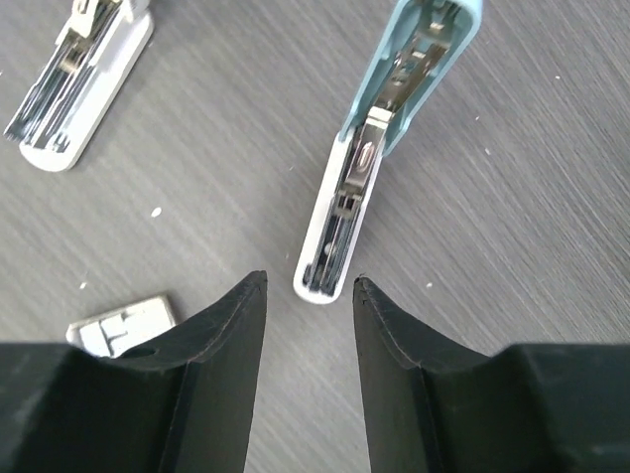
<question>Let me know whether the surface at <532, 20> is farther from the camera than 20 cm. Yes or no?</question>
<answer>yes</answer>
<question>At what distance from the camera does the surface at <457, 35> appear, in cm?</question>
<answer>It's 13.0 cm away.</answer>
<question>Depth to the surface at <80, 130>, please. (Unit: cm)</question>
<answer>Roughly 21.4 cm from the viewpoint.</answer>
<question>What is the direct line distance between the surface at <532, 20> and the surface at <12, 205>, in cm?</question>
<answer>Approximately 33.1 cm.</answer>
